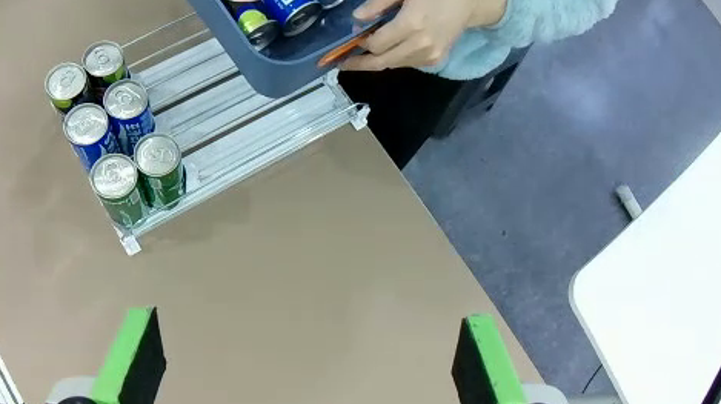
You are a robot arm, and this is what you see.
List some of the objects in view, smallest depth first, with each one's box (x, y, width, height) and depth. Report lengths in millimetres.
- green soda can: [89, 154, 59, 76], 570 mm
- blue soda can: [63, 103, 57, 69], 586 mm
- green soda can: [134, 134, 52, 75], 586 mm
- blue soda can: [103, 80, 52, 74], 604 mm
- black soda can: [45, 63, 47, 52], 618 mm
- white wire rack: [114, 14, 255, 241], 757 mm

